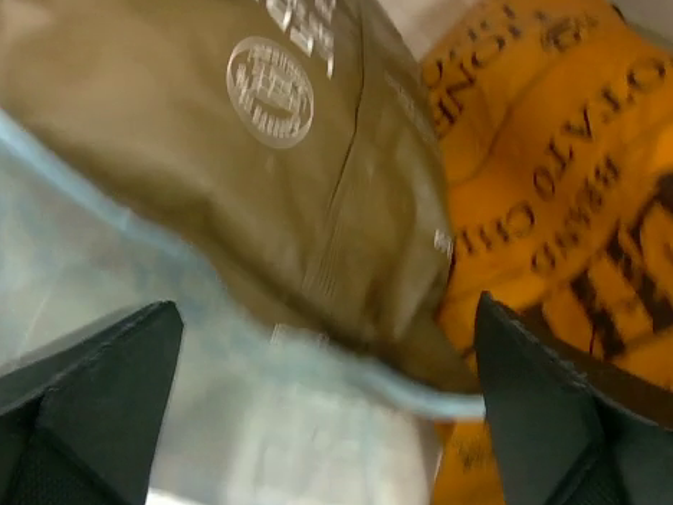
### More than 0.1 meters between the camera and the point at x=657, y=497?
No.

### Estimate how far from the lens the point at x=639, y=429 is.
0.072 meters.

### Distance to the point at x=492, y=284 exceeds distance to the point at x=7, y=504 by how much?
0.123 meters.

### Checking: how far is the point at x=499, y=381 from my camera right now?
0.125 meters.

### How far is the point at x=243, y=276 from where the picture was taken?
0.128 meters.

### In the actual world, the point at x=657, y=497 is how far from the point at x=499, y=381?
0.056 meters.

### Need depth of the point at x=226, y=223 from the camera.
0.125 meters.

